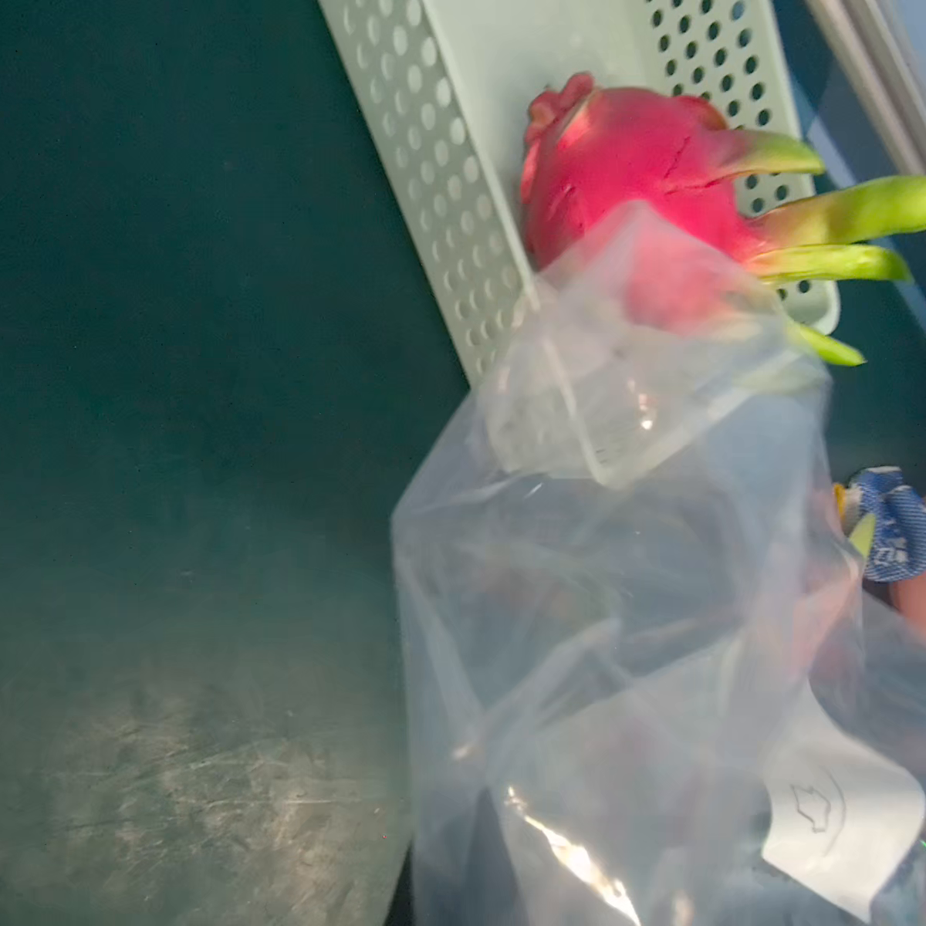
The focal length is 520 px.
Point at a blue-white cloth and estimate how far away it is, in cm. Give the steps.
Position in the image: (920, 528)
Edge pixels: (893, 581), (911, 489)
Size in the image = √((911 − 893)² + (581 − 489)²) = 94 px
Physical size ≈ 8.5 cm
Distance = focal length × physical size / size in the image = 520 × 8.5 / 94 = 47.0 cm
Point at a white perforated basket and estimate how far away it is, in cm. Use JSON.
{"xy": [453, 65], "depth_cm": 19.9}
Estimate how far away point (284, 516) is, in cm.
24.7
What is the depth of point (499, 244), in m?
0.22
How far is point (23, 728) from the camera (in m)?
0.20
